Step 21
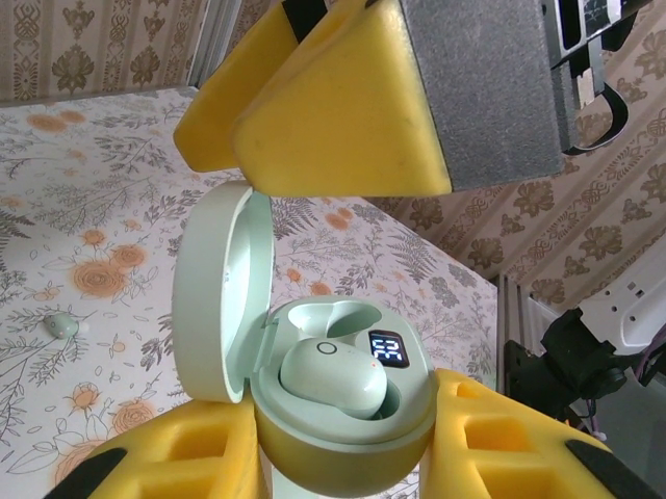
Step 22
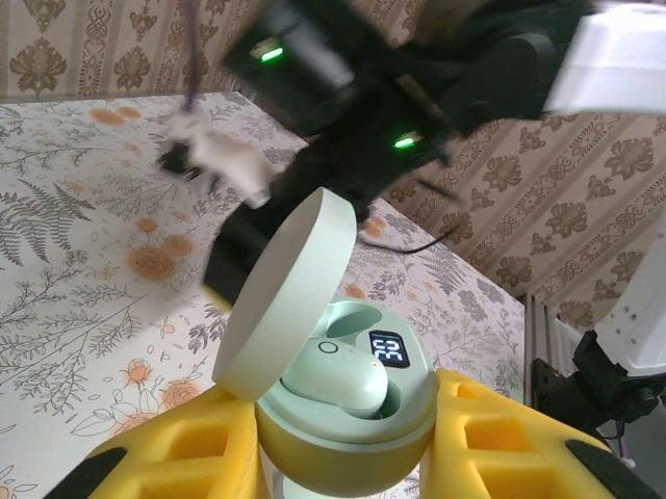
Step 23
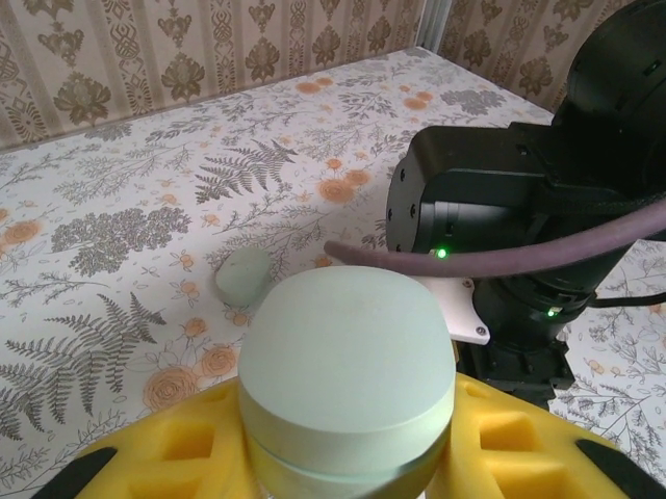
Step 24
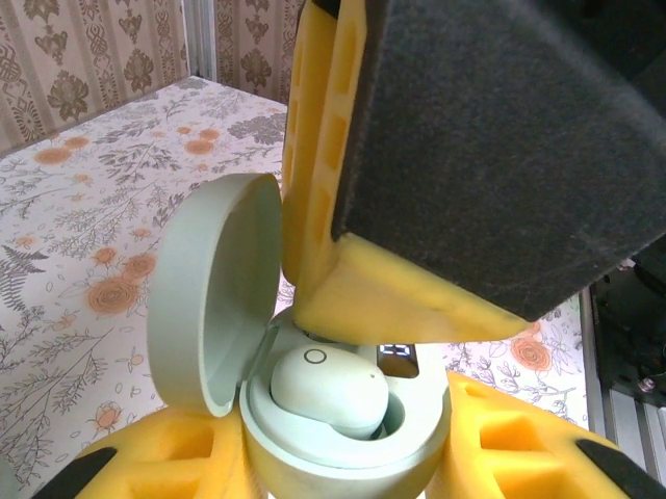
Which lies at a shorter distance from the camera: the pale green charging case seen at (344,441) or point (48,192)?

The pale green charging case seen at (344,441)

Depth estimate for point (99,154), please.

About 533 mm

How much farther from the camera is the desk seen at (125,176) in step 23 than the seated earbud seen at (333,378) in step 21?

399 mm

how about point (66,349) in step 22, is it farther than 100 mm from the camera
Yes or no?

Yes

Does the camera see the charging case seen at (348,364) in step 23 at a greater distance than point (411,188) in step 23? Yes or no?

No

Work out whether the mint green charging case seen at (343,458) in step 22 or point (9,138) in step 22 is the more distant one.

Point (9,138) in step 22

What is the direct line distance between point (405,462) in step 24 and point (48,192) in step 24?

About 536 mm

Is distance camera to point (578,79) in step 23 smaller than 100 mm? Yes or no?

No

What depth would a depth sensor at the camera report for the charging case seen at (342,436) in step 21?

About 68 mm

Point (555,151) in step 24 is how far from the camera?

About 46 mm

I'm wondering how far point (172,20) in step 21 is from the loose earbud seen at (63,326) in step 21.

About 603 mm

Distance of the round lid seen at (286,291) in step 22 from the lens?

About 64 mm

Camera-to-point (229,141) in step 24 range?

About 606 mm

